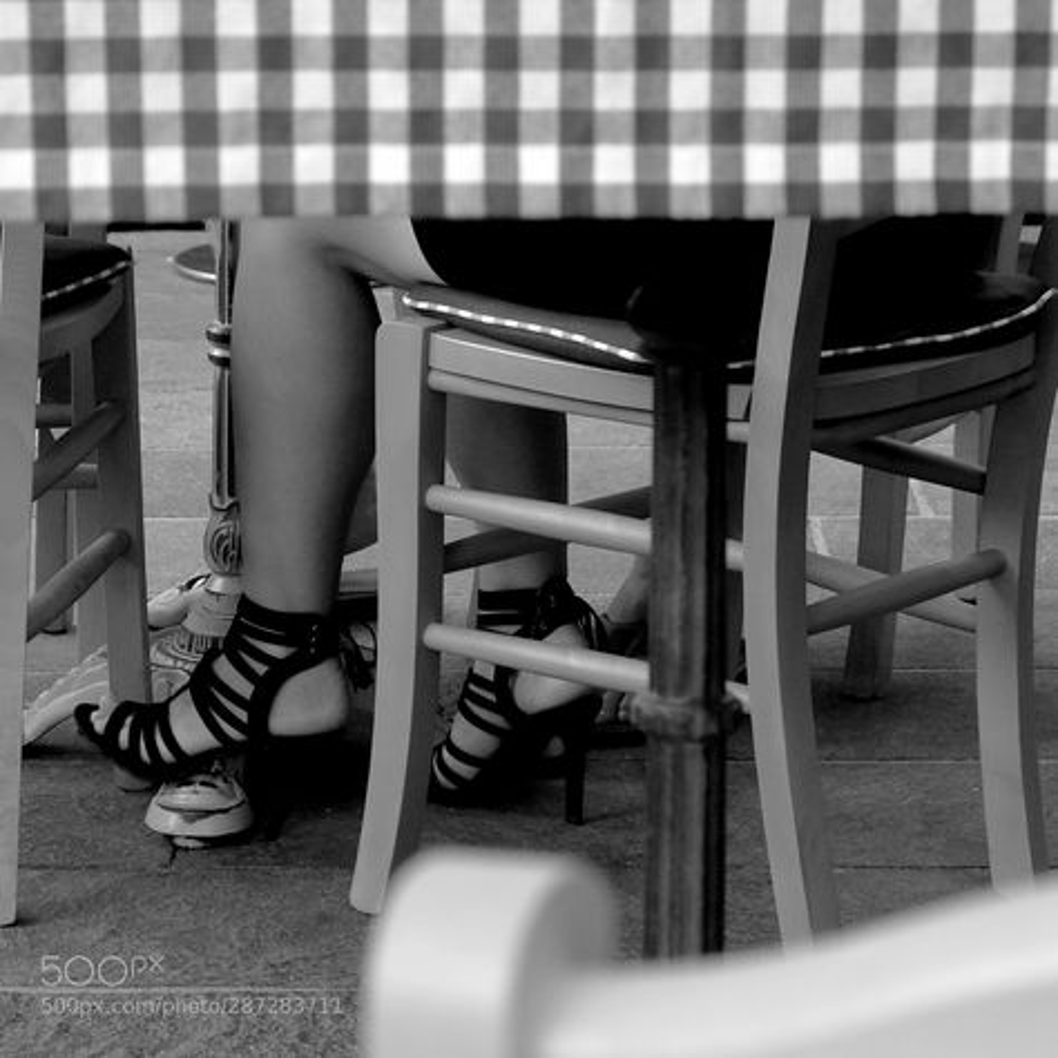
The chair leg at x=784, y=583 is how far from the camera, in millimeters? 2316mm
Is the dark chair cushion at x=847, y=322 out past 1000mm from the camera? Yep
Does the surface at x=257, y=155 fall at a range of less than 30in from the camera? Nope
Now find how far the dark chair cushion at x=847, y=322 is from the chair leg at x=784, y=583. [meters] 0.202m
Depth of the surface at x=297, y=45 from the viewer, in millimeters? 1536mm
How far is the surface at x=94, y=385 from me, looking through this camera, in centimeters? 284.7cm
